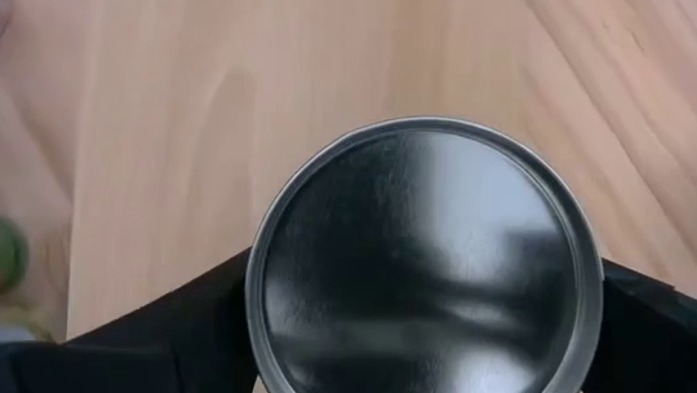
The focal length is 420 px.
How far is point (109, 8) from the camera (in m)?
0.190
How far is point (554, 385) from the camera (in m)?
0.075
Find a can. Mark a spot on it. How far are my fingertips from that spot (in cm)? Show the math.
Where the fingertips would meet: pixel (415, 254), depth ≈ 10.9 cm
Can: pixel (424, 264), depth ≈ 7.9 cm
Forward = object depth − fingertip depth = 7.9 − 10.9 = -3.0 cm
Right of the fingertips ≈ -0.1 cm
Down from the fingertips ≈ -0.3 cm
Total distance = √(forward² + right² + down²) = √((-3.0)² + (-0.1)² + (-0.3)²) = 3.0 cm
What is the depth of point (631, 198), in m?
0.314
